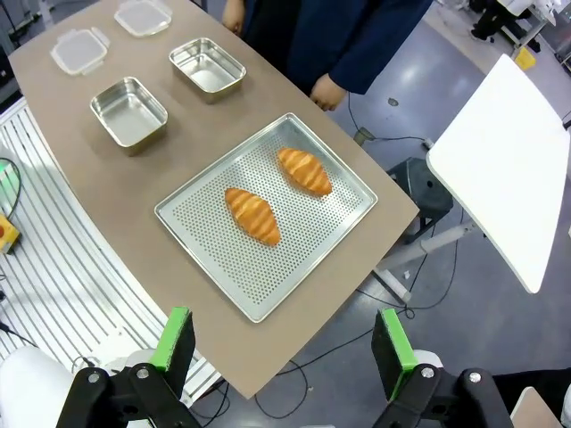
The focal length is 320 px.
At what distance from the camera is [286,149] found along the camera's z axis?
2.312 feet

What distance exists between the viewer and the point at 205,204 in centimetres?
65.0

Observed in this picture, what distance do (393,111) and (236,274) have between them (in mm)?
1918

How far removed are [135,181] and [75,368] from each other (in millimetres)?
467

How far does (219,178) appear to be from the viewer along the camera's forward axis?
0.675 m

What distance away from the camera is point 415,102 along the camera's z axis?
219.7cm

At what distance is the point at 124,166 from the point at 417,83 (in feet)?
7.797

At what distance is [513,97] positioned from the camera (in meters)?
1.134

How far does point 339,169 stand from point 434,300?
4.428 ft

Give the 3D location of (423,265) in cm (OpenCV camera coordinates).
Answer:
(80.5, 26.8, 176.6)

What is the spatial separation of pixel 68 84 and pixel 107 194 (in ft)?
1.228

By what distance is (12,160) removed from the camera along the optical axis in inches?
27.13

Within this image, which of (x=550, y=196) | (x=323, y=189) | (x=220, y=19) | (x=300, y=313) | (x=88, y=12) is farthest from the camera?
(x=220, y=19)

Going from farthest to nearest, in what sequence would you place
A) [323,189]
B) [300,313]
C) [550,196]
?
[550,196] → [323,189] → [300,313]

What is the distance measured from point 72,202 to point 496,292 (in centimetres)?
235.6

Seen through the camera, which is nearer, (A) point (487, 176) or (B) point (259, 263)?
(B) point (259, 263)

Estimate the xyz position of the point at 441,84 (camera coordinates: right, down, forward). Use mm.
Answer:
(1329, -1161, 2378)

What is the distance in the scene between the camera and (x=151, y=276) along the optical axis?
0.578 m

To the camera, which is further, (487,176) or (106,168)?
(487,176)

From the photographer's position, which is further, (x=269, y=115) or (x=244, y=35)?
(x=244, y=35)

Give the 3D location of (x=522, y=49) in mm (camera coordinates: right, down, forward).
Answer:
(3149, -2269, 3018)

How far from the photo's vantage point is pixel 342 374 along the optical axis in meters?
1.461

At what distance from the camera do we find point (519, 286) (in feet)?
6.272
